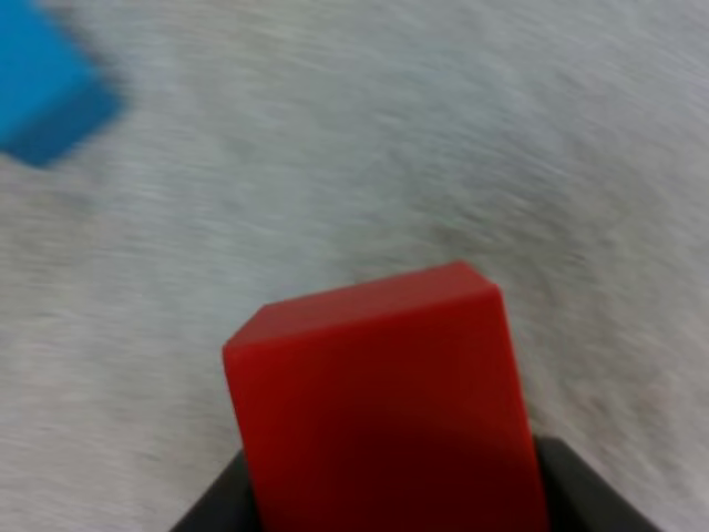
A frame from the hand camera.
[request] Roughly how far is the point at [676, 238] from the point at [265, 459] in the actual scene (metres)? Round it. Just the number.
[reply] 0.17
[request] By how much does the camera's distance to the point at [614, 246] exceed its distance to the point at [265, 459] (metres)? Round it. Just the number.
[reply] 0.13
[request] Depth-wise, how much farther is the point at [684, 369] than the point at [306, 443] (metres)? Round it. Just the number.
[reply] 0.13
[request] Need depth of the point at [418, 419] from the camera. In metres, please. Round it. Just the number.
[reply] 0.08
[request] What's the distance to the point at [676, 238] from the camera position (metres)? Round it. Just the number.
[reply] 0.21
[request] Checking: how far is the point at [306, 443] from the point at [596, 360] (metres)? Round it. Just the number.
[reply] 0.15
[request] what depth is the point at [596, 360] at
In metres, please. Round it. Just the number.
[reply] 0.22
